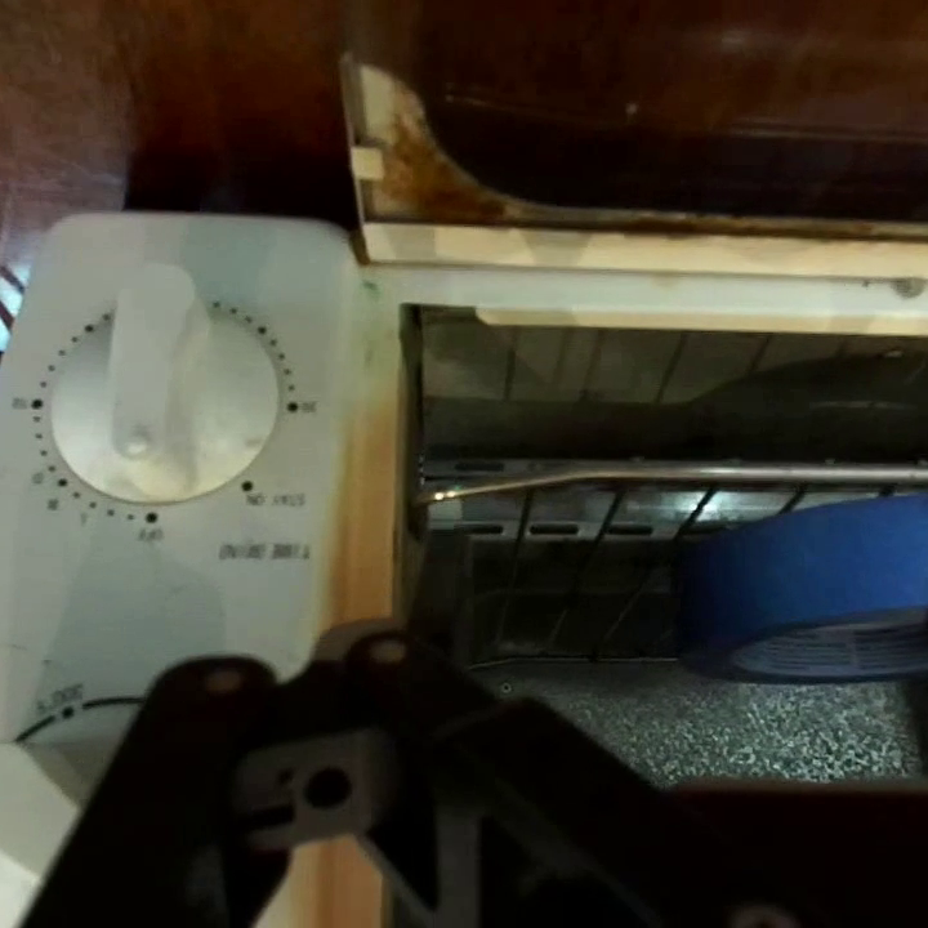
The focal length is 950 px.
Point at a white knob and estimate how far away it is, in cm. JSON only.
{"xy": [163, 391], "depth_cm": 15.6}
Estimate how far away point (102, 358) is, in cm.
17.2
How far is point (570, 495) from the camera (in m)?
0.262
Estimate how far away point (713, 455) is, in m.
0.301
